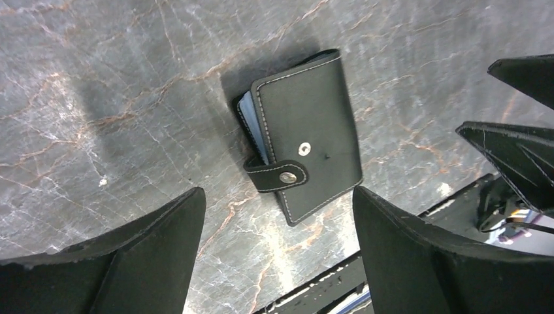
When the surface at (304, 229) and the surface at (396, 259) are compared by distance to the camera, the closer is the surface at (396, 259).
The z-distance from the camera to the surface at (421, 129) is 10 inches.
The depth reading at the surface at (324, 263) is 10 inches.
